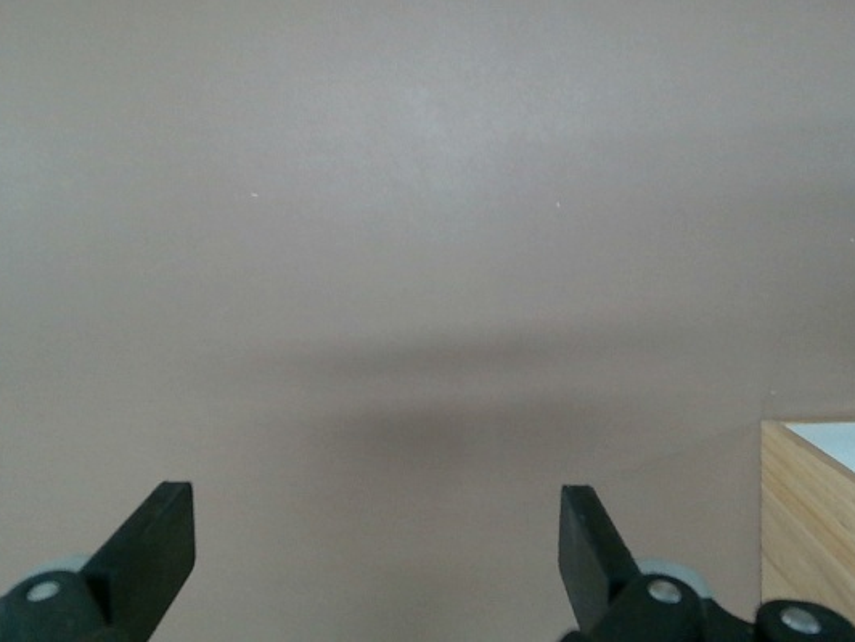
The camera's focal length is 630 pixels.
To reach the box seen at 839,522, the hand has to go right.
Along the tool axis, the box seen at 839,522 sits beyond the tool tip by 271 millimetres.
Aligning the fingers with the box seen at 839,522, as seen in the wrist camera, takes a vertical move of 150 millimetres down.
